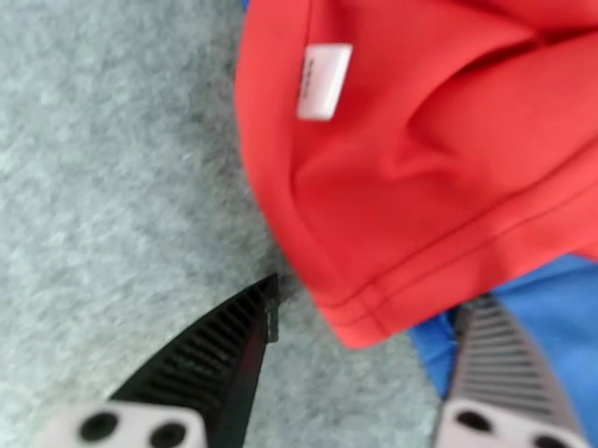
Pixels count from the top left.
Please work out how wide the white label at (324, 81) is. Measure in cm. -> 1 centimeter.
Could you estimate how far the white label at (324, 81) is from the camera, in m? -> 0.10 meters.
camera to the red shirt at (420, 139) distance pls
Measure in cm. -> 11 centimeters.
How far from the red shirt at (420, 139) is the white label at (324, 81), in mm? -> 28 millimeters.
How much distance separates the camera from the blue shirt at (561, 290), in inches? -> 4 inches.
